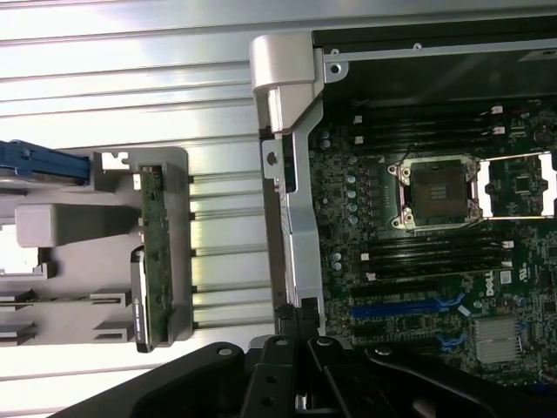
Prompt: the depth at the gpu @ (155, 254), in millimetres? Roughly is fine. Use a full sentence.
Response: From where the picture was taken, the gpu @ (155, 254) is about 305 millimetres away.

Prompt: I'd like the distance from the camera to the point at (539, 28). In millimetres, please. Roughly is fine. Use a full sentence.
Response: The point at (539, 28) has a depth from the camera of 203 millimetres.

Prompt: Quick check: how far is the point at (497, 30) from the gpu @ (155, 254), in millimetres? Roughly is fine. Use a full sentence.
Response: The point at (497, 30) and the gpu @ (155, 254) sit about 299 millimetres from each other.

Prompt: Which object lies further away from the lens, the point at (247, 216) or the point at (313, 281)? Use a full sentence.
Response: From the camera's viewpoint, the farther of the point at (247, 216) and the point at (313, 281) is the point at (247, 216).

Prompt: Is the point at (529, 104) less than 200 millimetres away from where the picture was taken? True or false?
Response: False.

